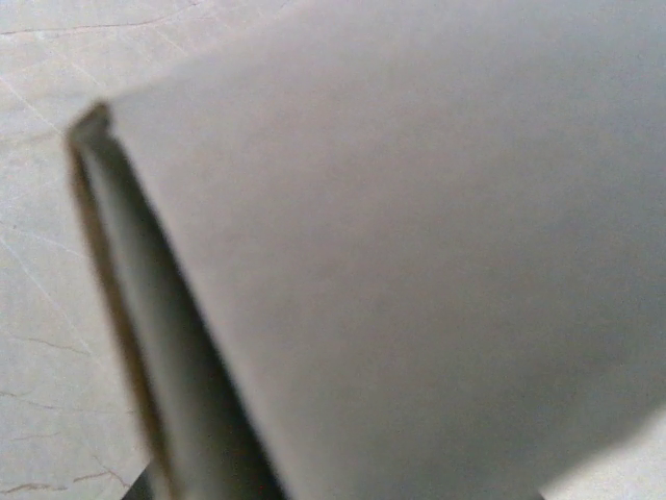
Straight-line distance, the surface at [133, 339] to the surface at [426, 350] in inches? 3.8 inches
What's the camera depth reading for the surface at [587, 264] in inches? 6.0 inches
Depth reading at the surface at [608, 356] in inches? 5.5 inches
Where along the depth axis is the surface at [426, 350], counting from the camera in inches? 5.4 inches
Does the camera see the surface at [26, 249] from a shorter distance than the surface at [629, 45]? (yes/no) yes
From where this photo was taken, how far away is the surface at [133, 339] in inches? 5.3 inches
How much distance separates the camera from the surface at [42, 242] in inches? 5.4 inches
